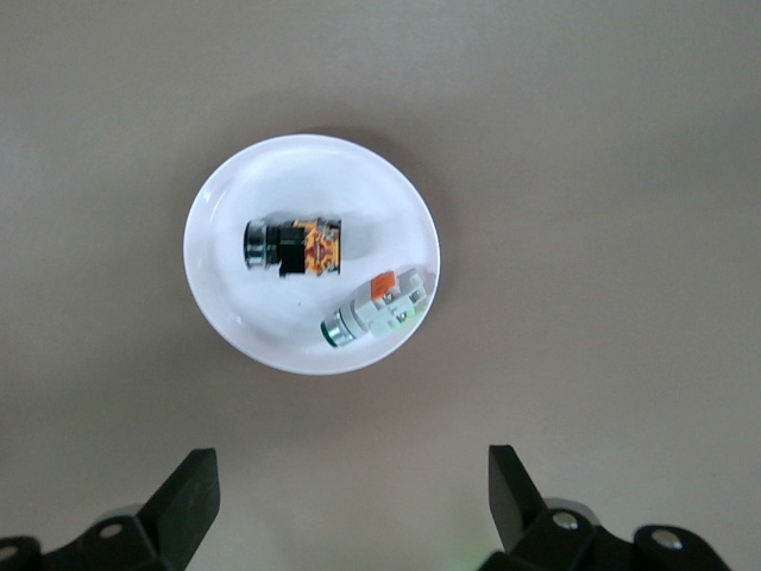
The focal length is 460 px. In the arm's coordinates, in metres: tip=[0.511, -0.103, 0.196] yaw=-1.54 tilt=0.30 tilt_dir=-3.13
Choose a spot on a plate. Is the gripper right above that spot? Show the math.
Plate: pixel (268, 324)
Where the gripper would land: (367, 259)
Error right in the image ≈ -0.081 m
Error up in the image ≈ -0.053 m
Image right, in the arm's axes = (cos(yaw), sin(yaw)) = (cos(-1.54), sin(-1.54)) = (0.031, -1.000)
Image up, in the arm's axes = (-sin(yaw), cos(yaw)) = (1.000, 0.031)
Move = error right · image right + error up · image up = -0.081 · (0.031, -1.000) + (-0.053) · (1.000, 0.031) = (-0.056, 0.079) m
Goal = tip + move = (0.511, -0.103) + (-0.056, 0.079) = (0.455, -0.024) m
Length of the move = √((-0.056)² + 0.079²) = 0.097 m
Lined up (within 0.02 m)? 0.097 ≥ 0.02, so no
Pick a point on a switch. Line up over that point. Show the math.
Switch: pixel (293, 246)
Where the gripper would land: (367, 259)
Error right in the image ≈ -0.049 m
Error up in the image ≈ 0.021 m
Image right, in the arm's axes = (cos(yaw), sin(yaw)) = (cos(-1.54), sin(-1.54)) = (0.031, -1.000)
Image up, in the arm's axes = (-sin(yaw), cos(yaw)) = (1.000, 0.031)
Move = error right · image right + error up · image up = -0.049 · (0.031, -1.000) + 0.021 · (1.000, 0.031) = (0.019, 0.050) m
Goal = tip + move = (0.511, -0.103) + (0.019, 0.050) = (0.530, -0.053) m
Length of the move = √(0.019² + 0.050²) = 0.053 m
Lined up before the move (within 0.02 m)? 0.053 ≥ 0.02, so no
